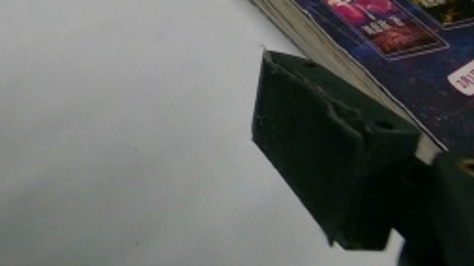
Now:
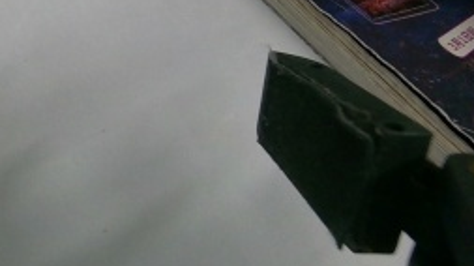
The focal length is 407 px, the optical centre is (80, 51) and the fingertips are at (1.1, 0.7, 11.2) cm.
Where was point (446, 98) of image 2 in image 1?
[451, 136]
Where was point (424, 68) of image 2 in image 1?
[432, 105]
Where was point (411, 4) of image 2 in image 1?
[422, 42]
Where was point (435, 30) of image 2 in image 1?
[445, 68]
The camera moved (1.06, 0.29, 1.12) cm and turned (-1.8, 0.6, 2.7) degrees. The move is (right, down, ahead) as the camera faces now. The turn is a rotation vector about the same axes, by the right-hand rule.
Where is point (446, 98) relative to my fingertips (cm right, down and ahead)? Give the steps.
In image 1: (451, 136)
Lens distortion: small
Corrected for the turn = (451, 136) rotated by (1.8, -0.6, -2.7) degrees = (445, 105)
Disparity in y = 105 − 98 = 7 px, too small to triangulate
Depth by eye ≈ 13.7 cm
Right of the camera ≈ 12.5 cm
Down from the camera ≈ 1.6 cm
From the fingertips = (right, down, depth) − fingertips = (12.5, 1.6, 13.7) − (1.1, 0.7, 11.2) = (11.4, 0.9, 2.5) cm
Between the fingers? no
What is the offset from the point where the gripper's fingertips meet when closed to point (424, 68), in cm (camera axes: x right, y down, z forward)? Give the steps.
In image 1: (432, 105)
Lens distortion: small
Corrected for the turn = (432, 105) rotated by (1.8, -0.6, -2.7) degrees = (425, 75)
Disparity in y = 75 − 68 = 7 px, too small to triangulate
Depth by eye ≈ 14.4 cm
Right of the camera = (x − centre x) × depth ÷ focal length = (424 − 80) × 14.4 ÷ 407 = 12.2 cm
Down from the camera = (y − centre y) × depth ÷ focal length = (68 − 51) × 14.4 ÷ 407 = 0.6 cm
From the fingertips = (right, down, depth) − fingertips = (12.2, 0.6, 14.4) − (1.1, 0.7, 11.2) = (11.1, -0.1, 3.2) cm
Between the fingers? no
